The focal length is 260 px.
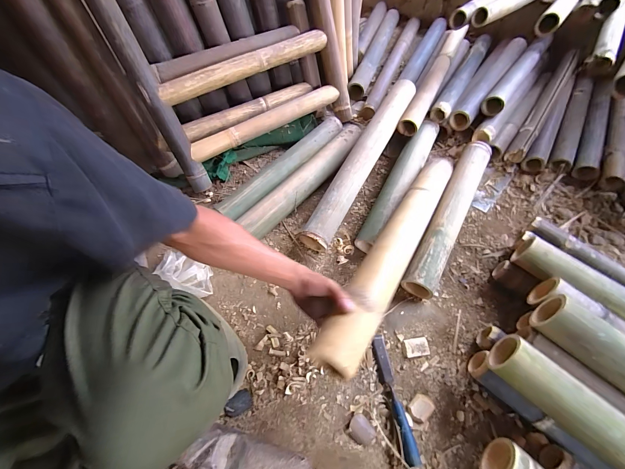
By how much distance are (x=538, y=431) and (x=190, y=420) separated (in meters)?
0.627

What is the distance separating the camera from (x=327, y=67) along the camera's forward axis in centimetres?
85.4

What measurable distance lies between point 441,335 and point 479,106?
2.271 ft

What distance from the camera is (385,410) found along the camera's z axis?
52.7 centimetres

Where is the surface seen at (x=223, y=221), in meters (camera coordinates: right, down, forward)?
(-0.139, -0.021, 0.409)

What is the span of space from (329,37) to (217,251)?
734mm

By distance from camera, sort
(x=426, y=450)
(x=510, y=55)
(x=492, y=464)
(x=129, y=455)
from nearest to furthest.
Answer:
(x=129, y=455), (x=492, y=464), (x=426, y=450), (x=510, y=55)

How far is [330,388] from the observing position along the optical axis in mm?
546

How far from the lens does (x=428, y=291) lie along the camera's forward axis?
1.947ft

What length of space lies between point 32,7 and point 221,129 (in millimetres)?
408

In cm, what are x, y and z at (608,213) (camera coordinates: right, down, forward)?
(82.5, -5.9, 73.3)

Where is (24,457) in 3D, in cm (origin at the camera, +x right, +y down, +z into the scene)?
(-29.8, 23.0, 27.2)

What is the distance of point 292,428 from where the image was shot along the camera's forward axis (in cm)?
51.2

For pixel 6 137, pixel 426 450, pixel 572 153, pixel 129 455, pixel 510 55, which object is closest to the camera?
pixel 6 137

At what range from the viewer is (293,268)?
1.520 feet

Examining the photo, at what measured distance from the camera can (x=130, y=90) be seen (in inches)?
25.18

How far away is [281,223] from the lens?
2.455ft

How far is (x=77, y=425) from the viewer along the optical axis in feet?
0.608

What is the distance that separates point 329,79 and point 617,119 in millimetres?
892

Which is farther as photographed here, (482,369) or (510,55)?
(510,55)

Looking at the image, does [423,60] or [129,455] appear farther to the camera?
[423,60]

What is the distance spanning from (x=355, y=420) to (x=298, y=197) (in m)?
0.523
